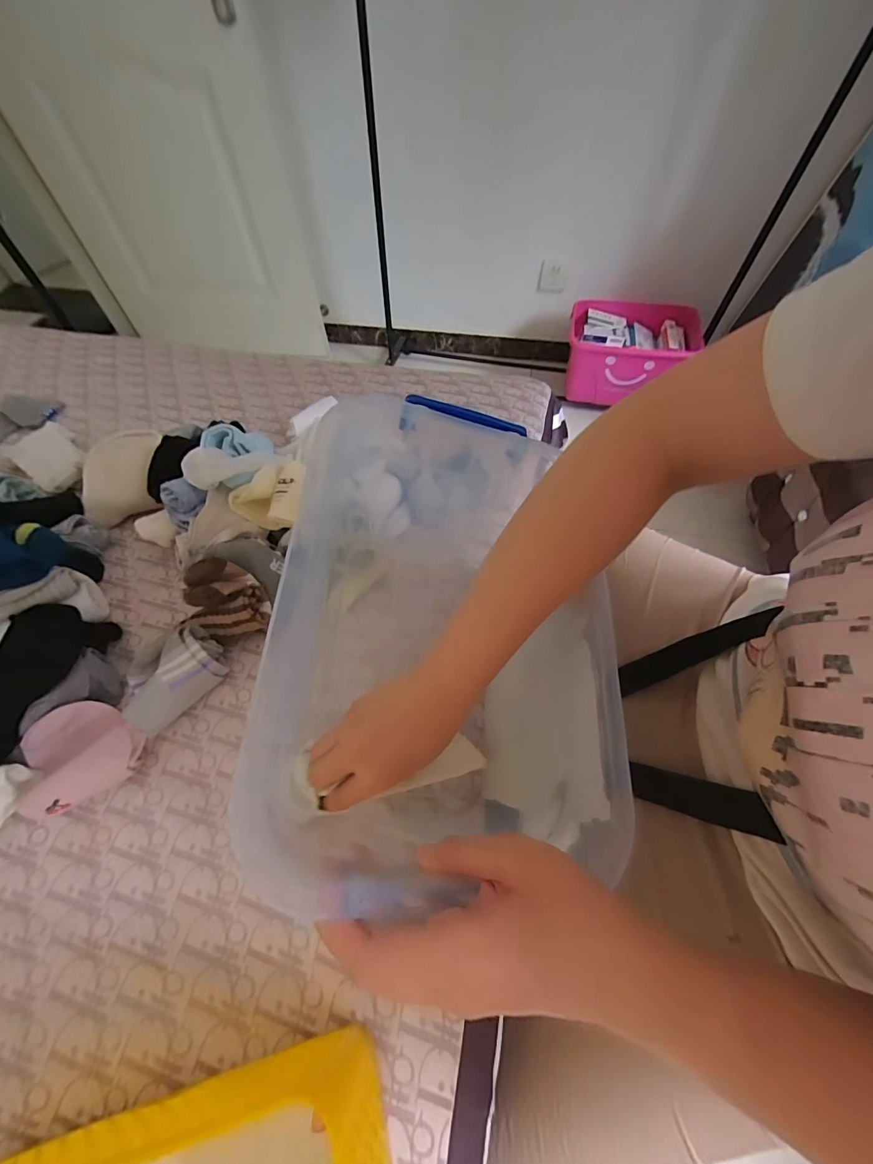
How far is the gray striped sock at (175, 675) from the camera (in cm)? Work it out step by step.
Edge pixels: (209, 638), (138, 732)
Actual size ≈ 11.6 cm
Apparent size = √((209 - 138)² + (732 - 638)²) = 118 px
Focal length ≈ 410 px
Depth = focal length × actual size / apparent size = 410 × 11.6 / 118 = 40.3 cm
